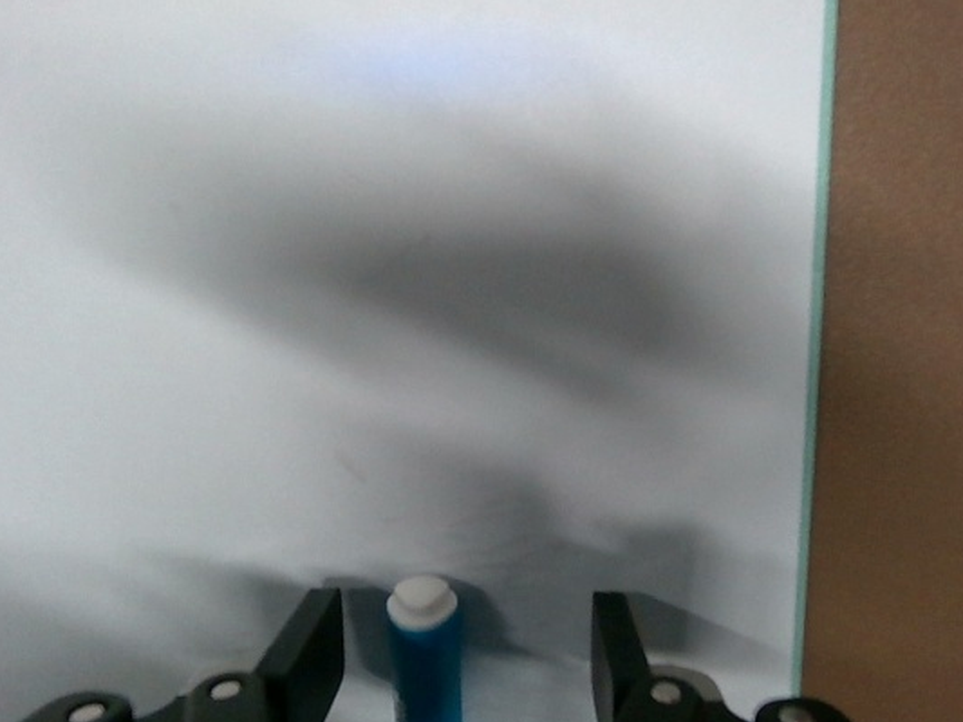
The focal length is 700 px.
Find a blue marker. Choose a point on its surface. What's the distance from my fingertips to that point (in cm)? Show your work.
Where the fingertips would meet: at (471, 629), depth ≈ 16.4 cm
Blue marker: at (425, 688), depth ≈ 15.3 cm
Forward = object depth − fingertip depth = 15.3 − 16.4 = -1.1 cm
Right of the fingertips ≈ -0.9 cm
Down from the fingertips ≈ 0.9 cm
Distance = √(forward² + right² + down²) = √((-1.1)² + (-0.9)² + 0.9²) = 1.7 cm
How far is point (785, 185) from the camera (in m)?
0.132
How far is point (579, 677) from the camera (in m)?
0.163
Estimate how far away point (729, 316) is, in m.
0.139
